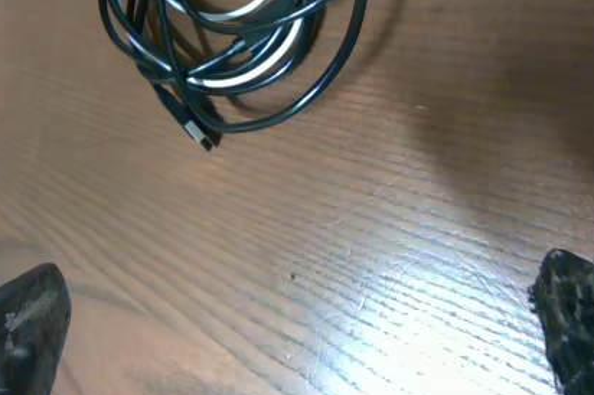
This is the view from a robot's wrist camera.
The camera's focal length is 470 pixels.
Relative to the gripper, the black USB plug @ x=182, y=114 is on the left.
The approach-axis offset between the TCP and the black USB plug @ x=182, y=114 is 13.3 cm.
